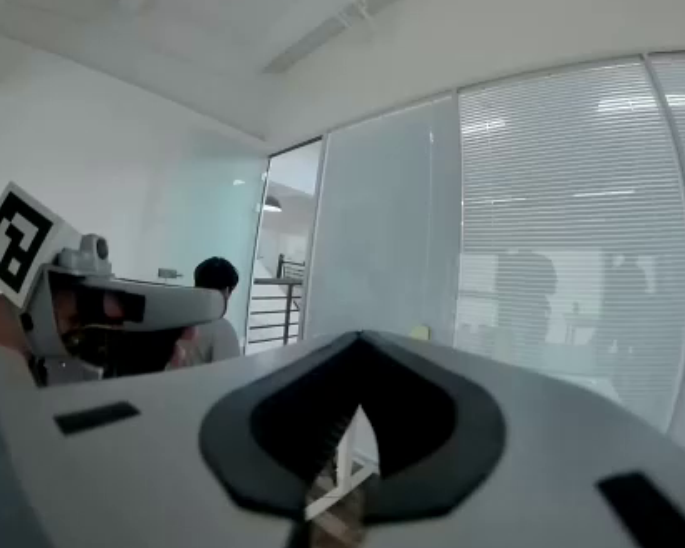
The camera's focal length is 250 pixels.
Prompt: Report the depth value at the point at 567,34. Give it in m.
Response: 0.614 metres

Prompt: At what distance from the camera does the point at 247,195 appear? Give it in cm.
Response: 238.0 centimetres

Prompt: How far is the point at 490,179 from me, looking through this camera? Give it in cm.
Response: 104.8 centimetres

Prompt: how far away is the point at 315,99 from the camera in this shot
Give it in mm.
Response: 1962 millimetres

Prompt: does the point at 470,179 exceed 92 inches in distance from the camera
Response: no

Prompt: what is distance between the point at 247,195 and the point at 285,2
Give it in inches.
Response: 74.3 inches

